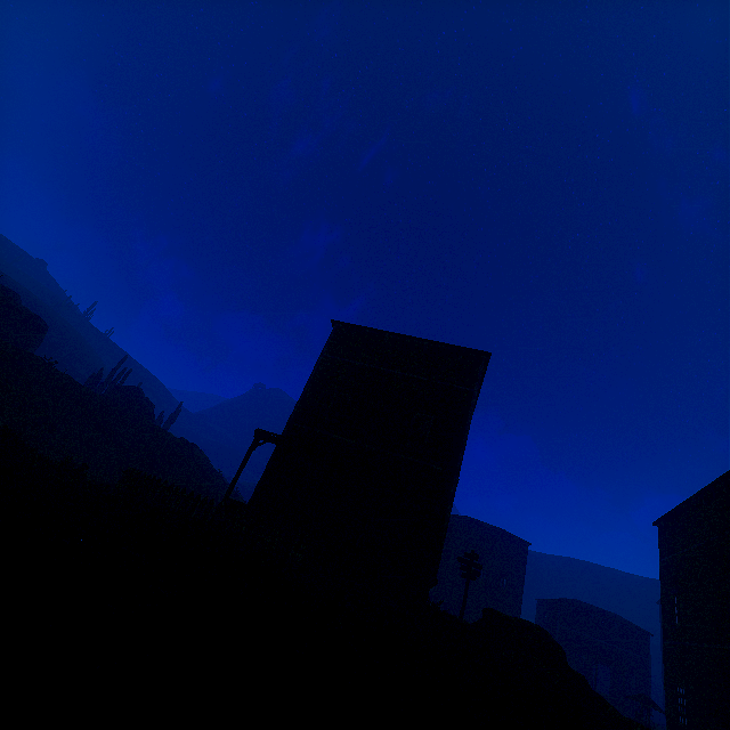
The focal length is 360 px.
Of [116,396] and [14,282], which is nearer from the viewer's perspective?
[116,396]

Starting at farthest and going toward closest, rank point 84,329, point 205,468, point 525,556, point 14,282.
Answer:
point 84,329, point 14,282, point 525,556, point 205,468

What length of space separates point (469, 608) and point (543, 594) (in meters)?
51.4

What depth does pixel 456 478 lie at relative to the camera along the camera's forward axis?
1498 cm

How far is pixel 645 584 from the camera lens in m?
72.9

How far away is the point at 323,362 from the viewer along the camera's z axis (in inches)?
744

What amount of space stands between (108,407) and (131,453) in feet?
15.9

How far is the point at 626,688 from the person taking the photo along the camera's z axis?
36281 millimetres

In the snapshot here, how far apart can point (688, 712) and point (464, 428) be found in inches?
621

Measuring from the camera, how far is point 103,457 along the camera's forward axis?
80.8 ft

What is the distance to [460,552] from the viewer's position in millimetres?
37719

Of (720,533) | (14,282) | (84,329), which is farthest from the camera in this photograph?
(84,329)

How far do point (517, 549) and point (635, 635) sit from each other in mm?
12571

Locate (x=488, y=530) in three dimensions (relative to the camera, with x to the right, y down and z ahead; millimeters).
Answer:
(13170, 17662, 38844)

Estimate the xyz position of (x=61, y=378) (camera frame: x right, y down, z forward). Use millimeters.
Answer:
(-21354, 921, 25641)

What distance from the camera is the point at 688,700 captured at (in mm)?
16094

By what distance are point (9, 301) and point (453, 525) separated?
45.6m

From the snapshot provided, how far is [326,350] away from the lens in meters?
19.3

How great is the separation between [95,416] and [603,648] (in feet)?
161

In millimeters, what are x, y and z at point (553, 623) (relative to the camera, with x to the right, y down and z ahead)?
(19201, 26278, 37125)

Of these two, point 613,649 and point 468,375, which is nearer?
point 468,375

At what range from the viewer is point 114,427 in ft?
91.2

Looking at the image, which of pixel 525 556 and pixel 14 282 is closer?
pixel 525 556
